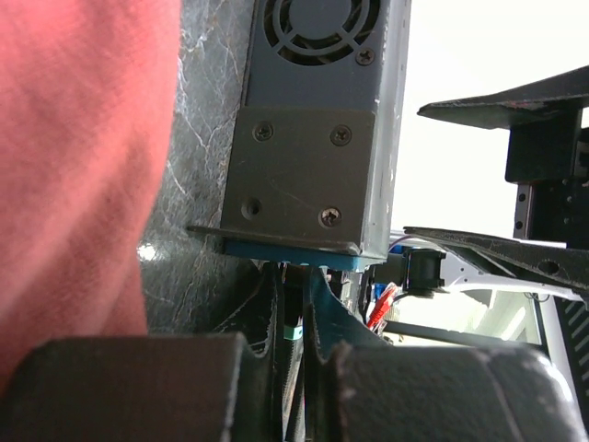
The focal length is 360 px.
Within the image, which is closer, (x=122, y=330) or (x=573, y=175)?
(x=122, y=330)

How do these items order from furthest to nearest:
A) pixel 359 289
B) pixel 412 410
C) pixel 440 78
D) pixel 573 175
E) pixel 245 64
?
pixel 440 78, pixel 359 289, pixel 573 175, pixel 245 64, pixel 412 410

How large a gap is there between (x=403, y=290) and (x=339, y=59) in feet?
2.011

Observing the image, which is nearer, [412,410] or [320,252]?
[412,410]

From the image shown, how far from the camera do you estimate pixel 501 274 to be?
25.2cm

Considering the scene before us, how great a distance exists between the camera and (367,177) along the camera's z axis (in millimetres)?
102

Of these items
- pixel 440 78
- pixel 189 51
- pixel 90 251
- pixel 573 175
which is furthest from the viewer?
pixel 440 78

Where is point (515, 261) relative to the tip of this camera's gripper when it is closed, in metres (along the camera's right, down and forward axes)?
(0.128, 0.004, 0.060)

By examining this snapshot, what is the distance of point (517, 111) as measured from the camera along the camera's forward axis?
22.6 cm

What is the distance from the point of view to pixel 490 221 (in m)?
0.860

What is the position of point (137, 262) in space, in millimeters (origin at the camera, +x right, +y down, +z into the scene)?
(-33, 8, 74)

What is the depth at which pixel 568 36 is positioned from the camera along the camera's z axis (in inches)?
23.55

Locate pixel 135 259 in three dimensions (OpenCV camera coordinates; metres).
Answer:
(-0.033, 0.007, 0.072)

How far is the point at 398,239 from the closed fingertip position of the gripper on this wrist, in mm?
563

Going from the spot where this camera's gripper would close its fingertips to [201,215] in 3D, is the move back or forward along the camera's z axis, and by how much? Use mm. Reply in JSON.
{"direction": "back", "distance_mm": 50}

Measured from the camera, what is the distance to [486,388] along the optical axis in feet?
0.102

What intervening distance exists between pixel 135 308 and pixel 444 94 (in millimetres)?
758

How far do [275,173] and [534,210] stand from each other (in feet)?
0.739

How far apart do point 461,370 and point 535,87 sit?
0.238m

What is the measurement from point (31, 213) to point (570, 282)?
0.235 meters

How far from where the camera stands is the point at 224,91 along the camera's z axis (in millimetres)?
104

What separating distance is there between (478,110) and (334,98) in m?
0.166

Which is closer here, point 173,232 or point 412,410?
point 412,410

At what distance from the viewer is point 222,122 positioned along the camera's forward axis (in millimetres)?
106

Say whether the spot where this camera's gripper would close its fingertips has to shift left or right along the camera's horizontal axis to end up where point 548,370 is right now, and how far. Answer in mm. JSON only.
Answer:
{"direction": "right", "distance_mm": 25}

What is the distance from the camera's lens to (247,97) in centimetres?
11.6

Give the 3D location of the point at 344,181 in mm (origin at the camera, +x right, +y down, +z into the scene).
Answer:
(13, -12, 103)
